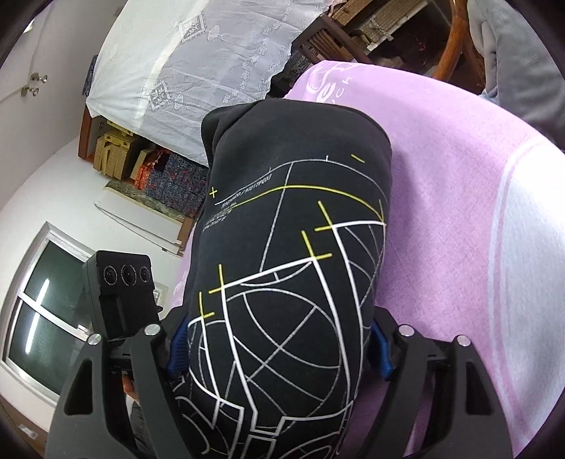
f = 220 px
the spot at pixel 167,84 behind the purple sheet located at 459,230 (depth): 0.80 meters
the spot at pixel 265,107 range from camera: 0.11 meters
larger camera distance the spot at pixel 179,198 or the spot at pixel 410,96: the spot at pixel 179,198
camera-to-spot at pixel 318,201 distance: 0.08 meters
